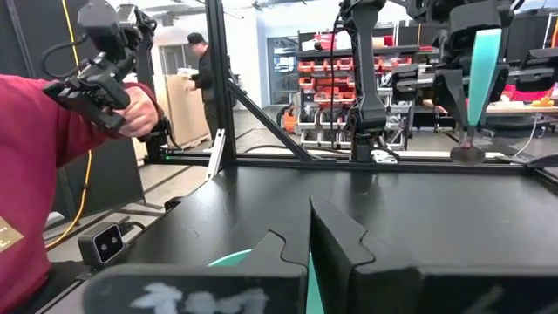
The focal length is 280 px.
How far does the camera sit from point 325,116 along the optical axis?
7.879ft

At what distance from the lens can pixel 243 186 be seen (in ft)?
2.097

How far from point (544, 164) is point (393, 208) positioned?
0.394 metres

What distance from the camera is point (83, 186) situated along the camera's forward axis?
201.9 cm

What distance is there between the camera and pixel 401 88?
41.1cm

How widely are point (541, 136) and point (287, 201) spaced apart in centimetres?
413.9

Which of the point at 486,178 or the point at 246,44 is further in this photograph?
the point at 246,44

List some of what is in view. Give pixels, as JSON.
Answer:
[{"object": "red sleeve", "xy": [77, 131]}]

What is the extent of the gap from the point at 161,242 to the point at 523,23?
4.680 meters

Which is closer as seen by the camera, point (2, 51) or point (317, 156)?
point (317, 156)

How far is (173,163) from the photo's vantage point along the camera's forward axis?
2.726 feet

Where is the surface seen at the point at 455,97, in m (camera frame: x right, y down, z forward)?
(0.215, -0.075, 0.343)

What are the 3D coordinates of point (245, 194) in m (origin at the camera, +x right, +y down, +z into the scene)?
(-0.073, 0.075, 0.596)

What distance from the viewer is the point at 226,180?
26.51 inches

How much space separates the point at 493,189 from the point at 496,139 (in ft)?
9.817

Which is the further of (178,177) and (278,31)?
(278,31)

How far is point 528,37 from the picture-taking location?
134.65 inches

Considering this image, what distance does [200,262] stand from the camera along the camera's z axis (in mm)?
385
